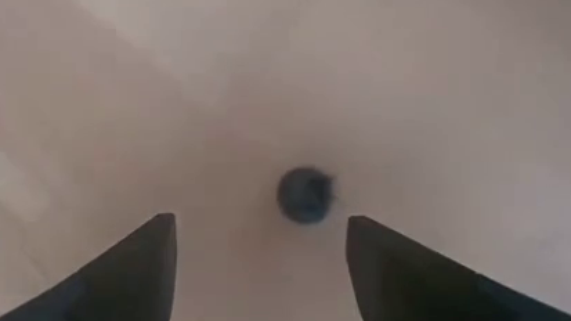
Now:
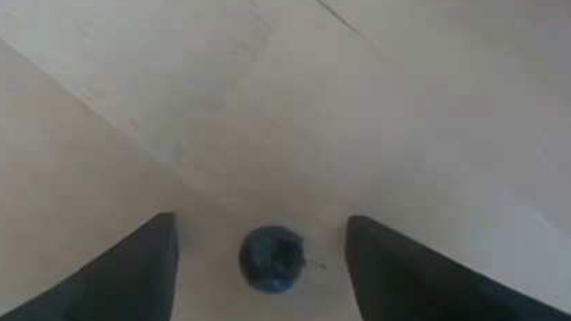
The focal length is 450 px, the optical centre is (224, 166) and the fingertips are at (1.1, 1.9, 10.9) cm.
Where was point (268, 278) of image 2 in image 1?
[301, 210]
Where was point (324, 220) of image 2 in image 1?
[349, 164]
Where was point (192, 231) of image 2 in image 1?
[240, 170]
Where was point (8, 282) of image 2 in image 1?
[81, 219]
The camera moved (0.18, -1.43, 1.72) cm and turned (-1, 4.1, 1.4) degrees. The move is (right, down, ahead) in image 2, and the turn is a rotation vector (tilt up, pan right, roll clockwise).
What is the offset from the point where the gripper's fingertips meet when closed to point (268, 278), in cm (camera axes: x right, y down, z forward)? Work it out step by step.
In image 1: (301, 210)
Lens distortion: small
Corrected for the turn = (301, 210) rotated by (1, -4.1, -1.4) degrees = (269, 200)
Shift in y = 200 - 278 = -78 px
Pixels from centre = 200 - 166 = 34 px
Depth = (focal length * move down - pixels from centre * move ahead) / shift = (450 * (-1.43) - 34 * 1.72) / (-78) = (-643.5 - 58.48) / (-78) = -701.98 / (-78) = 9.0 cm
Right of the camera = (x - centre x) * depth / focal length = (268 - 224) * 9.0 / 450 = 0.9 cm
Down from the camera = (y - centre y) * depth / focal length = (278 - 166) * 9.0 / 450 = 2.2 cm
From the fingertips = (right, down, depth) - fingertips = (0.9, 2.2, 9.0) - (1.1, 1.9, 10.9) = (-0.2, 0.3, -1.9) cm
Between the fingers? yes
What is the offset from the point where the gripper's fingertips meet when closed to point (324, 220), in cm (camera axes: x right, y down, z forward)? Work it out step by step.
In image 1: (349, 164)
Lens distortion: small
Corrected for the turn = (349, 164) rotated by (1, -4.1, -1.4) degrees = (315, 154)
Shift in y = 154 - 220 = -66 px
Pixels from centre = 154 - 166 = -12 px
Depth = (focal length * move down - pixels from centre * move ahead) / shift = (450 * (-1.43) - (-12) * 1.72) / (-66) = (-643.5 - (-20.64)) / (-66) = -622.86 / (-66) = 9.4 cm
Right of the camera = (x - centre x) * depth / focal length = (324 - 224) * 9.4 / 450 = 2.1 cm
Down from the camera = (y - centre y) * depth / focal length = (220 - 166) * 9.4 / 450 = 1.1 cm
From the fingertips = (right, down, depth) - fingertips = (2.1, 1.1, 9.4) - (1.1, 1.9, 10.9) = (1.0, -0.8, -1.5) cm
Between the fingers? maybe
